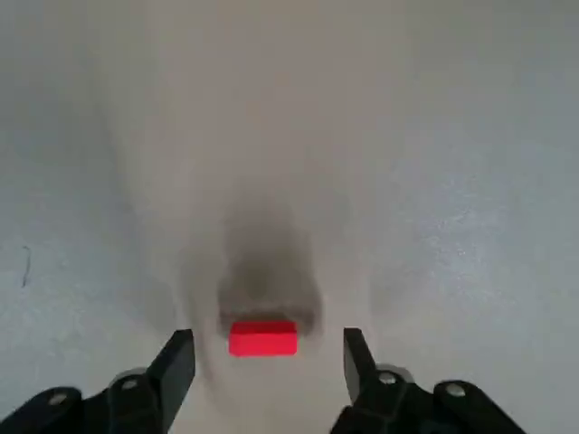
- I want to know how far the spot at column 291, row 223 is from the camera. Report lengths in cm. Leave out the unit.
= 16.9
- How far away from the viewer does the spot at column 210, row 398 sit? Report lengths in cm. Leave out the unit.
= 18.0
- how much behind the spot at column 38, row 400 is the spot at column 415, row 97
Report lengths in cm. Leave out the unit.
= 6.8
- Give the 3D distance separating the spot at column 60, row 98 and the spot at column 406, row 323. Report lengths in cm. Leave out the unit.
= 19.7
